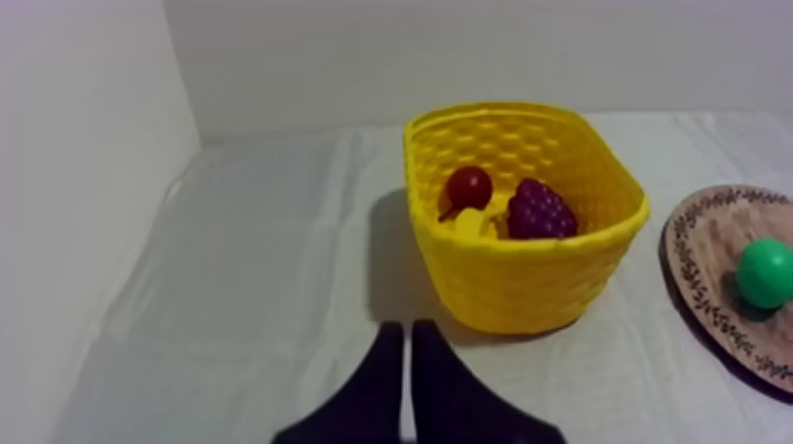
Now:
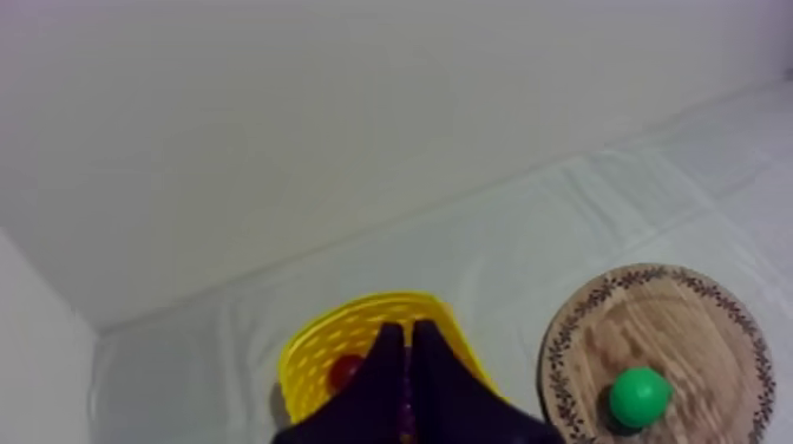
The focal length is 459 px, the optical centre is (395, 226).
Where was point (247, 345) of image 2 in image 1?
[359, 167]
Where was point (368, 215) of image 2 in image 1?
[514, 87]
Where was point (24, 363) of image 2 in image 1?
[133, 89]
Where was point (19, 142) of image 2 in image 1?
out of view
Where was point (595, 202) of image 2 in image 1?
[725, 146]
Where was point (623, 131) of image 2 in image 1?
[756, 102]
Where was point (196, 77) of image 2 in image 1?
out of view
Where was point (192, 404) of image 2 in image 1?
[279, 203]
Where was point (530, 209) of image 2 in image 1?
[664, 133]
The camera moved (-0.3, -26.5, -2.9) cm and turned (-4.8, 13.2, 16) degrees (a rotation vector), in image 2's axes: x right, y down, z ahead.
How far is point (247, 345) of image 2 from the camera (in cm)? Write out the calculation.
Same point in image 1: (359, 167)
Lens distortion: too large to triangulate
Depth by eye ≈ 61.8 cm
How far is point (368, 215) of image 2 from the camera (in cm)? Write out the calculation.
Same point in image 1: (514, 87)
Lens distortion: too large to triangulate
Depth by eye ≈ 67.1 cm
